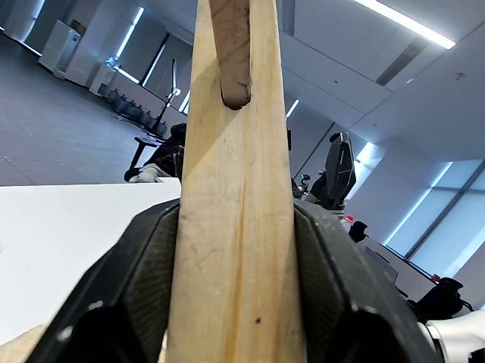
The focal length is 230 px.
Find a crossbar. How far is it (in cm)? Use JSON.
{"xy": [229, 54], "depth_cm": 8.0}
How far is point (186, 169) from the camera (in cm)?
8.5
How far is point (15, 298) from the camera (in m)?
0.28
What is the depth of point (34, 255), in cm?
35.4
